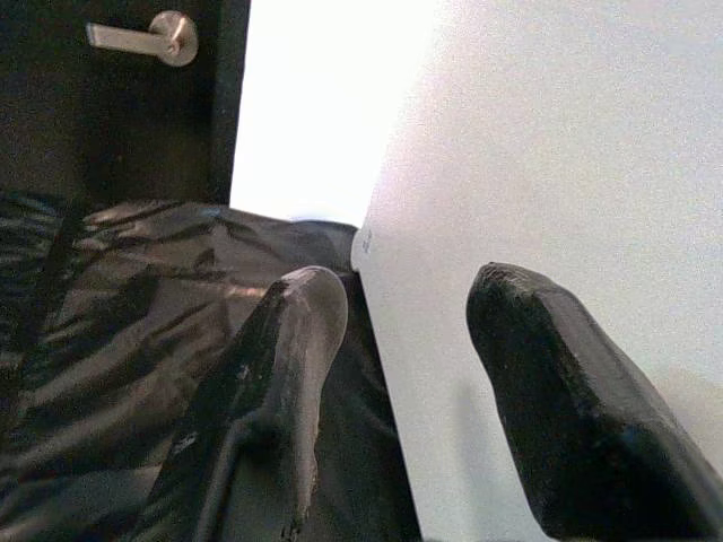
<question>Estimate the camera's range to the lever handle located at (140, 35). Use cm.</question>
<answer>around 55.0 cm</answer>
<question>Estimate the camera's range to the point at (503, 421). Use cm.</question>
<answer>around 8.3 cm</answer>
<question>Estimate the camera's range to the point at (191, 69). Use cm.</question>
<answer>around 56.6 cm</answer>
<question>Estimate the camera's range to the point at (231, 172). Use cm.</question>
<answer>around 58.1 cm</answer>
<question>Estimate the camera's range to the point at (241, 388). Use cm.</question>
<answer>around 6.2 cm</answer>
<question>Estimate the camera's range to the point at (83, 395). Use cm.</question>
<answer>around 37.8 cm</answer>
